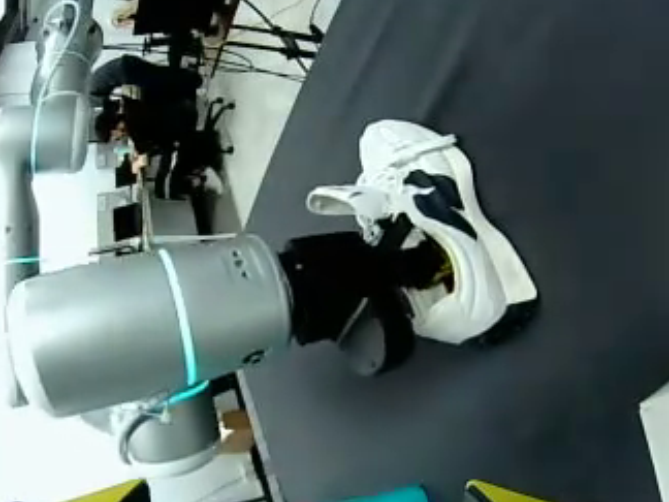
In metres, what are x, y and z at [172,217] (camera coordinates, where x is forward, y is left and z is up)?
(4.029, 1.556, 0.355)

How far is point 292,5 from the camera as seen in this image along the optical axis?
243.8cm

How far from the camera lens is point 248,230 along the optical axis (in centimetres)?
104.3

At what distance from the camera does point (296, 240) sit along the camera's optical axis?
1.112 ft

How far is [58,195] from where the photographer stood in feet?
12.255

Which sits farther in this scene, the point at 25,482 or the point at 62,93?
the point at 25,482

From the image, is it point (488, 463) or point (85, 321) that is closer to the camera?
point (85, 321)

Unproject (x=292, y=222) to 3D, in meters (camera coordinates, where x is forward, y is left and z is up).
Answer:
(0.831, 0.080, 0.056)

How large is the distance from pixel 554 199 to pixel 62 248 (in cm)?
409.0

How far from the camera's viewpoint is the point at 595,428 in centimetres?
31.4

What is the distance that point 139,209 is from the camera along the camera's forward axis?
3542mm

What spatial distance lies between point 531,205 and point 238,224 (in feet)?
10.598

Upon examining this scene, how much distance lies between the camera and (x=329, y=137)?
2.285 ft

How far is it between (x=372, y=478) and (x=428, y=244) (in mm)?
425

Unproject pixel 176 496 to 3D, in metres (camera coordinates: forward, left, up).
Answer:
(2.761, 1.197, -1.830)

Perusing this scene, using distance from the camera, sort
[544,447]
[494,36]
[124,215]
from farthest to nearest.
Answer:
[124,215], [494,36], [544,447]

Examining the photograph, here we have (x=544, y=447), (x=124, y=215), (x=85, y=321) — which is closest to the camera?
(x=85, y=321)

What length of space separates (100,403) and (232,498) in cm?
332.4

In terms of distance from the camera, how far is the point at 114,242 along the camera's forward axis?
3.428 meters

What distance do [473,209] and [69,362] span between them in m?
0.379

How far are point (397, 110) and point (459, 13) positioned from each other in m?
0.158

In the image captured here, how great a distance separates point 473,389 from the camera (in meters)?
0.450

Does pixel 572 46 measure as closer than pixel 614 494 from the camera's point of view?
No
